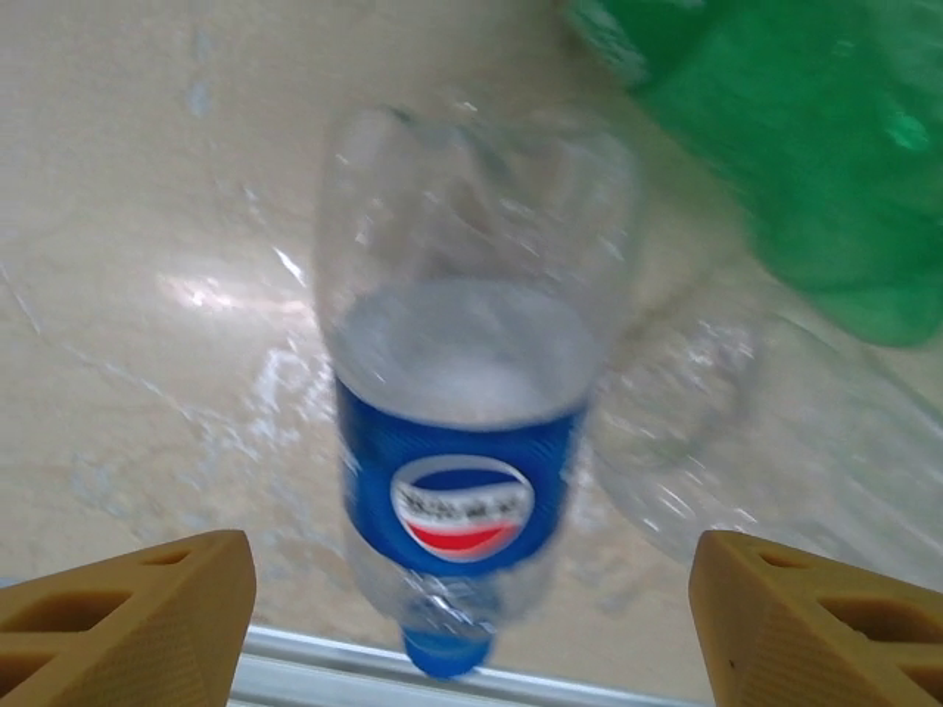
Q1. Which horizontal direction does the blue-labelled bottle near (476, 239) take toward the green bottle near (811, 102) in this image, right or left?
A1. Right

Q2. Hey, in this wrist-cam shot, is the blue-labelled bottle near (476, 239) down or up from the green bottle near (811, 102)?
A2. Down

